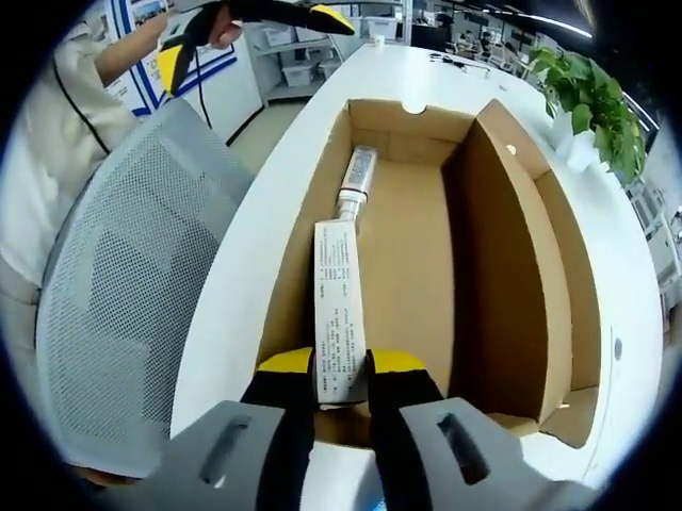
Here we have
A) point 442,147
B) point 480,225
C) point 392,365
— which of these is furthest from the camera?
point 442,147

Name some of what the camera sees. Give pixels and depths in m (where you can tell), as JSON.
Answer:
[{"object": "white soft tube", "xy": [353, 196], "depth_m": 0.212}, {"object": "grey mesh chair", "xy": [139, 266]}, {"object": "box", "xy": [416, 246], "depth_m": 0.211}]

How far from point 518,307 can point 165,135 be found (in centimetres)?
36.4

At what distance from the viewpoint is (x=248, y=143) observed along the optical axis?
166.0cm

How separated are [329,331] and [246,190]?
0.840 feet

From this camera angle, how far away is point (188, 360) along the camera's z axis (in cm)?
16.6

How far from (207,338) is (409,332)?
187 mm

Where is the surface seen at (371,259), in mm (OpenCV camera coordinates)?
(28, 7, 207)

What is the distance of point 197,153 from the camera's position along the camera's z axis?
0.715ft

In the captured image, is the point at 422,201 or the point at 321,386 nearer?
the point at 321,386

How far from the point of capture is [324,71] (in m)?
1.723

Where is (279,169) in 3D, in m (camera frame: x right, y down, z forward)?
(-0.085, -0.112, 0.285)

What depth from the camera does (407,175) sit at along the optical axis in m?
0.262

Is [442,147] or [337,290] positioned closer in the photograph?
[337,290]

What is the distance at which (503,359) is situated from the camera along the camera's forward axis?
11.0 cm

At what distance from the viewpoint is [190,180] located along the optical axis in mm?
220

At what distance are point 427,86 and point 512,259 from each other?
0.566 m

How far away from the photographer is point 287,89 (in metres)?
1.905
